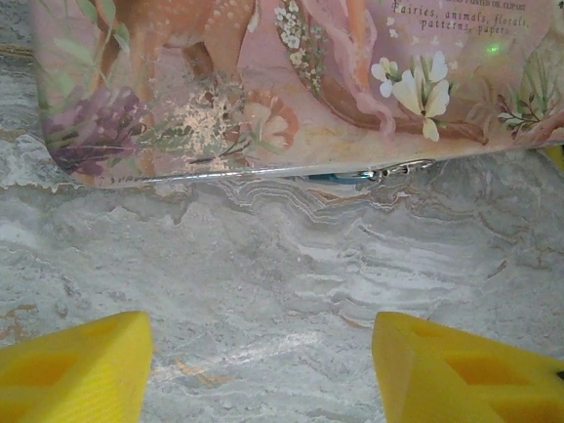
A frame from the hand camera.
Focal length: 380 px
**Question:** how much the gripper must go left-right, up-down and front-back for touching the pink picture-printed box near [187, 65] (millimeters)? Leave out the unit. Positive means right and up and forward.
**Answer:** [-20, +58, +35]

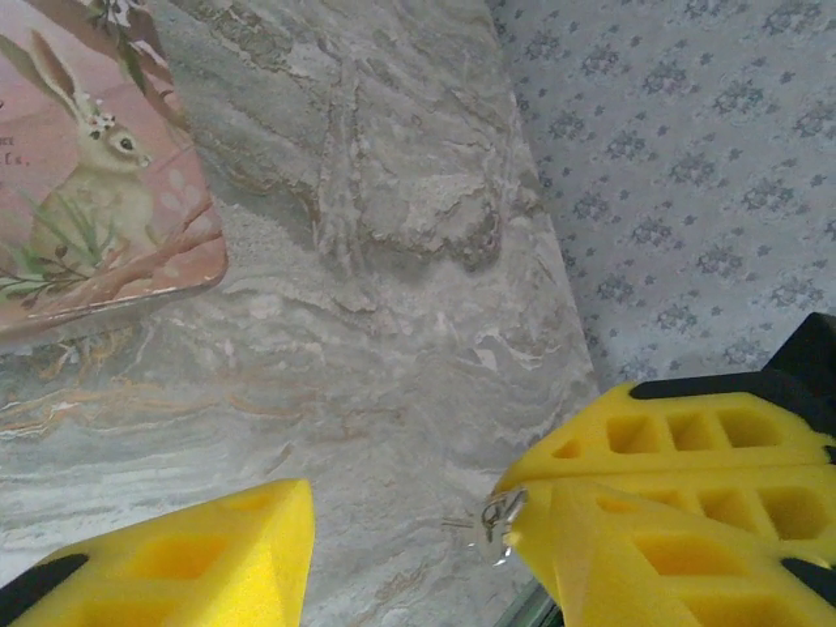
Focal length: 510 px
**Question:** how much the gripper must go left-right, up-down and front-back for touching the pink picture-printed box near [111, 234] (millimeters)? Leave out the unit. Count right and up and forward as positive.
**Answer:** [-112, +20, +102]

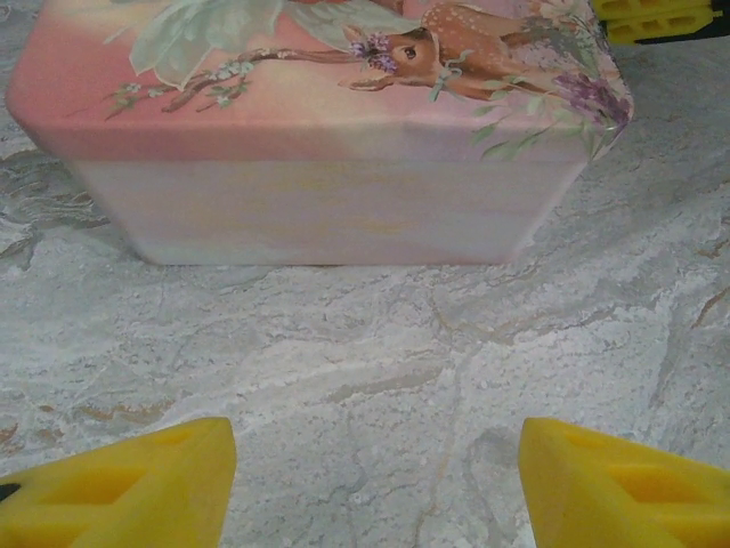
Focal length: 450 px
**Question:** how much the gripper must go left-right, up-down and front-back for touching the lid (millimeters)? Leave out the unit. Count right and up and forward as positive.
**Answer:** [-12, +67, +69]

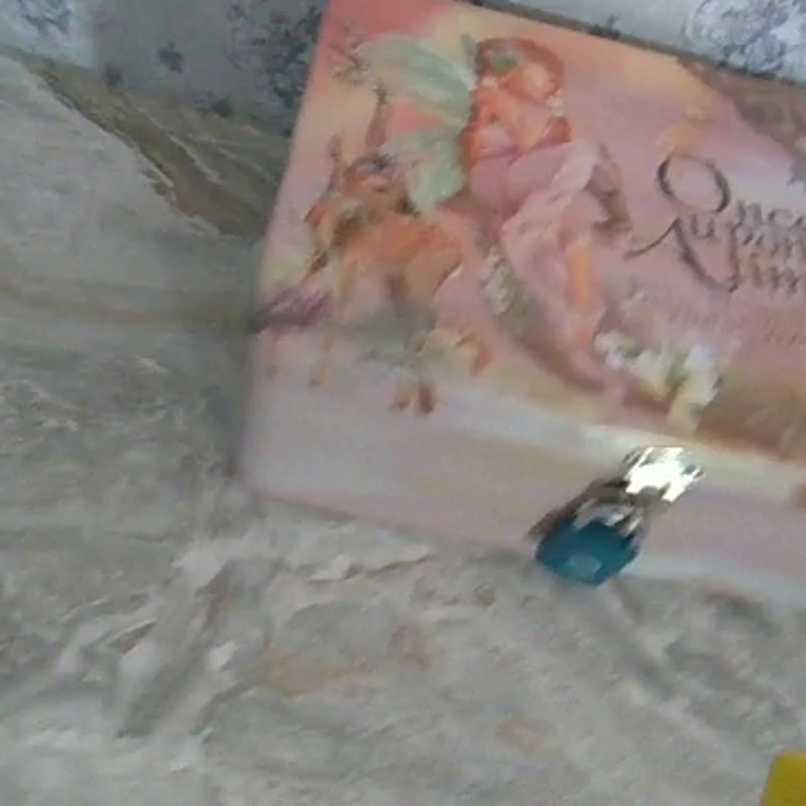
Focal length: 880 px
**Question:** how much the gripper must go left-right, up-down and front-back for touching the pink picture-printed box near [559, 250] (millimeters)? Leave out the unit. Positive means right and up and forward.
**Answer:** [+71, +19, +201]

